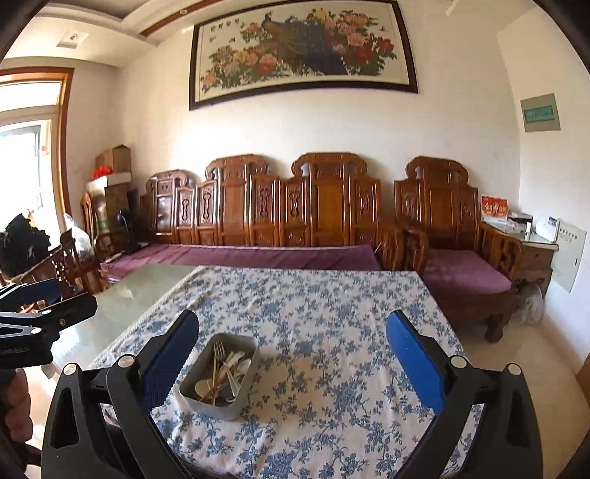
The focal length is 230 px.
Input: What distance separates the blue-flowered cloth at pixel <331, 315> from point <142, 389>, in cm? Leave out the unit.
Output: 65.3
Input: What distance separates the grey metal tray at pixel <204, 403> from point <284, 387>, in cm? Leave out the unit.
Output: 17.5
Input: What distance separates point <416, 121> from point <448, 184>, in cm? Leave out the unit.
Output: 51.0
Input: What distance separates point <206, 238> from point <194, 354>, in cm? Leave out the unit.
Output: 136.1
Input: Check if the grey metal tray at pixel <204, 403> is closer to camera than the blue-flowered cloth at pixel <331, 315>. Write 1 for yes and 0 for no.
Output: 1
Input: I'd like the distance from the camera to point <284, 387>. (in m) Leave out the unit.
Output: 0.413
